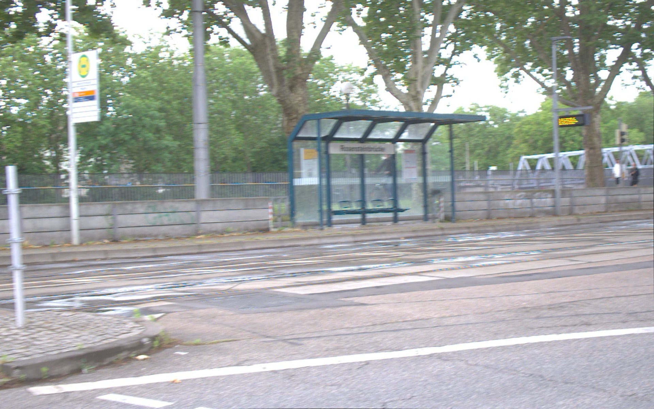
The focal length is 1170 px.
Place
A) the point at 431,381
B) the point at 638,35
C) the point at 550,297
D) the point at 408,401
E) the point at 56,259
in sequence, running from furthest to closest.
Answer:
1. the point at 638,35
2. the point at 56,259
3. the point at 550,297
4. the point at 431,381
5. the point at 408,401

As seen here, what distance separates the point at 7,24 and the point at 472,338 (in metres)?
22.3

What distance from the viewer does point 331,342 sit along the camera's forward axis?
366 inches

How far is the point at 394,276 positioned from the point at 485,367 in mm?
5644

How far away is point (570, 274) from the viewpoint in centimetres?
1419

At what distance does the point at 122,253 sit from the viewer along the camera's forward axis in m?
19.1

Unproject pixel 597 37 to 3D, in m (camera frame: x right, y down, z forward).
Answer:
(10.64, -6.30, 45.49)

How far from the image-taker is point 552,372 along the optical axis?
809 cm

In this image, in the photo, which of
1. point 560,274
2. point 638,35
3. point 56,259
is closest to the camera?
point 560,274

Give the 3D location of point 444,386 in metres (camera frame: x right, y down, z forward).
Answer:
(0.78, 1.20, 7.59)

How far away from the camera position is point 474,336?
971 cm

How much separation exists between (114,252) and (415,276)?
22.0 feet

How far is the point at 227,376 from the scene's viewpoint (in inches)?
311

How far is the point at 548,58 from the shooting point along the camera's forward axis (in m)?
52.1

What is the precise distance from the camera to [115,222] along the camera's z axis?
22.5 metres

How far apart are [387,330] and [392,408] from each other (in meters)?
3.00

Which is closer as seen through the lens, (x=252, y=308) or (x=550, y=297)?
(x=252, y=308)

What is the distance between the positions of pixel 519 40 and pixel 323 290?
42137 mm

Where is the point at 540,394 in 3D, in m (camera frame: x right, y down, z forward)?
(1.36, 1.22, 7.37)

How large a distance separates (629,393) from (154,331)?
11.9 ft

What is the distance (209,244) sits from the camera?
20445 mm

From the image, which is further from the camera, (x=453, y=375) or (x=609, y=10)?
(x=609, y=10)

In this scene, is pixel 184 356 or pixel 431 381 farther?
pixel 184 356
